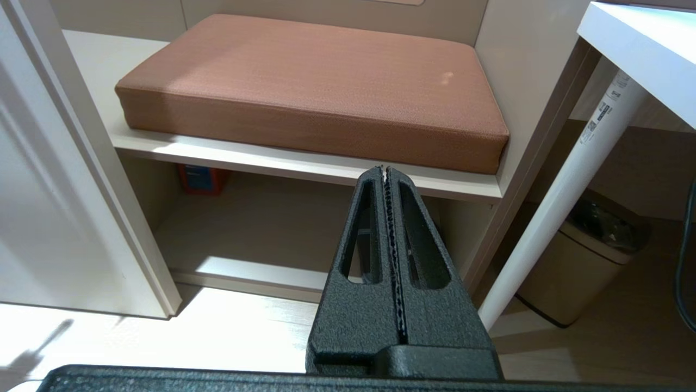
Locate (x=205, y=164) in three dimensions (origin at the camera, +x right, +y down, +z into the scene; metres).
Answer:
(-0.255, -0.061, 0.623)

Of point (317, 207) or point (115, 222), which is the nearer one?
point (115, 222)

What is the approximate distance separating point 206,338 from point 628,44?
34.99 inches

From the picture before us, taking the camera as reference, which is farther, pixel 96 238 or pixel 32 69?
pixel 96 238

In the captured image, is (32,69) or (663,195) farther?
(663,195)

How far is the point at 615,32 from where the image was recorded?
1.131 feet

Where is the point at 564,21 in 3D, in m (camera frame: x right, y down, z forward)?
(0.282, -0.231, 0.456)

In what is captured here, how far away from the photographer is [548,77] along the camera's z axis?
1.579 feet

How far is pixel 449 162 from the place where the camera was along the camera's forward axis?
0.624 meters

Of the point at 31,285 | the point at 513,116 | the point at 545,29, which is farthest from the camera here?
the point at 31,285

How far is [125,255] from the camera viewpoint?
0.665m

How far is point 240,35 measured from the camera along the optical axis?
31.35 inches

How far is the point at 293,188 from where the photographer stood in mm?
1073

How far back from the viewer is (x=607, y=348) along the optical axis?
0.865 meters

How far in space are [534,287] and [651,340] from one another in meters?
0.327

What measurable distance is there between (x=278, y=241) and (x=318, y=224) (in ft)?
0.400

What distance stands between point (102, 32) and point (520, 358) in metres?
1.403

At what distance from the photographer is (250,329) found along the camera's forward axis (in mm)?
825

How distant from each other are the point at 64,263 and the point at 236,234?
1.192 ft

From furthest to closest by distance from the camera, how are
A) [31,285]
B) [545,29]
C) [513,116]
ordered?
[31,285] > [513,116] > [545,29]

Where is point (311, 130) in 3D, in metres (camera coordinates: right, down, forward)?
(-0.065, -0.117, 0.611)

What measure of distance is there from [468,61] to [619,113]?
447 mm

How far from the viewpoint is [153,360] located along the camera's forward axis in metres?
0.762
